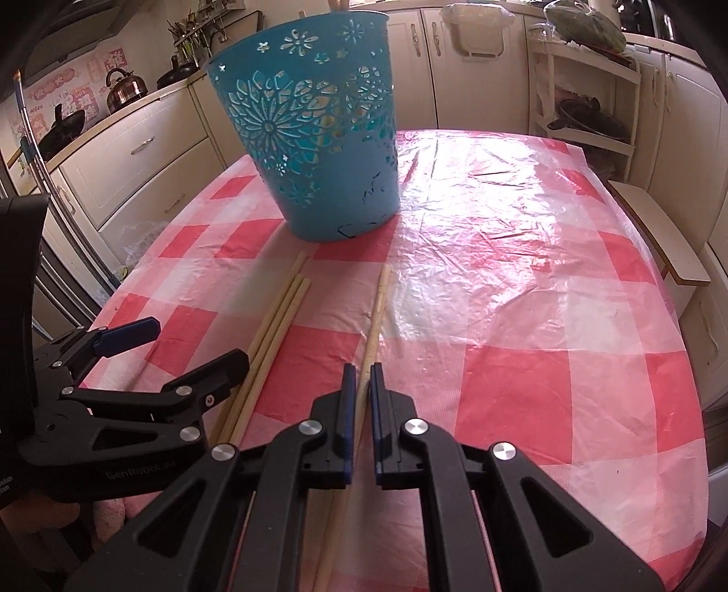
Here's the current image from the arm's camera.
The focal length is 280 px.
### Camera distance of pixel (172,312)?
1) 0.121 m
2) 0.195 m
2

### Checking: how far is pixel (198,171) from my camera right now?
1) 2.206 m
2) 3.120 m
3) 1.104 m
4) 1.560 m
3

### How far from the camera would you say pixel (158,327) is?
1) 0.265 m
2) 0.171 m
2

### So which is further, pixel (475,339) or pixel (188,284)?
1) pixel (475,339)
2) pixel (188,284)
2

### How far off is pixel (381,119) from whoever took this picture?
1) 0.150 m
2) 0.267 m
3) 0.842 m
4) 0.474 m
1

